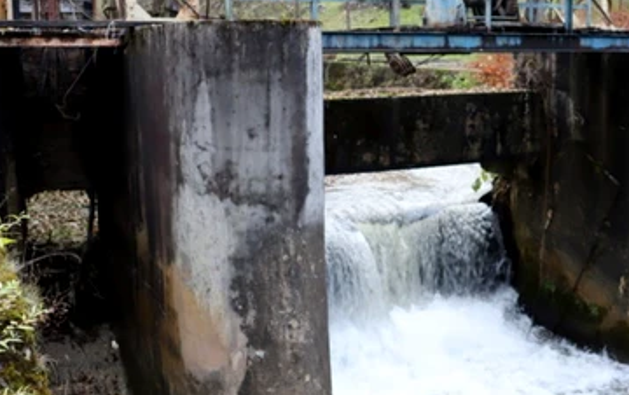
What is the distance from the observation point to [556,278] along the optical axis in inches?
472

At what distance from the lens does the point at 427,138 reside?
11544mm

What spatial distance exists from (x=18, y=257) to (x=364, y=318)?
16.1 feet

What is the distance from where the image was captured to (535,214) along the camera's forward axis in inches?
489

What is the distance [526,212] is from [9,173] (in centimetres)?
726

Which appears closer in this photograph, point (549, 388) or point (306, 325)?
point (306, 325)

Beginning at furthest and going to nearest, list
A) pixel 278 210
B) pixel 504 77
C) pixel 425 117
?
1. pixel 504 77
2. pixel 425 117
3. pixel 278 210

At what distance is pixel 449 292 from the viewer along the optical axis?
41.6 feet

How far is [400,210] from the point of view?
13.1 metres

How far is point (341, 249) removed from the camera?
39.7 feet

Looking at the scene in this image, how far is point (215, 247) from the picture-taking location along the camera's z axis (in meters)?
6.76

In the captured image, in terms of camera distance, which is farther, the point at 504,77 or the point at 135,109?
the point at 504,77

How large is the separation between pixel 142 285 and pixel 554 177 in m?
6.40

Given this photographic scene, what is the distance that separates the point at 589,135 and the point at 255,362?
6611 millimetres

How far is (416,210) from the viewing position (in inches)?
516

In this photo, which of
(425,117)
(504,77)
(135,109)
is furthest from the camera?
(504,77)

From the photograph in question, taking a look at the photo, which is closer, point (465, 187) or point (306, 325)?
point (306, 325)

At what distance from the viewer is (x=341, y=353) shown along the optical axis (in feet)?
36.8

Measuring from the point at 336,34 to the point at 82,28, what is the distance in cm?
229

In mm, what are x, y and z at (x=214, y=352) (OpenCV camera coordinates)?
(-796, 1238, 6920)

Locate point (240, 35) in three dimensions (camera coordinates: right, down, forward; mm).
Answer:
(-565, -1247, 6487)

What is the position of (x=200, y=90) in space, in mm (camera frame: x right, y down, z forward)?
(-890, -847, 6661)

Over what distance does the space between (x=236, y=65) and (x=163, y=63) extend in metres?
0.87
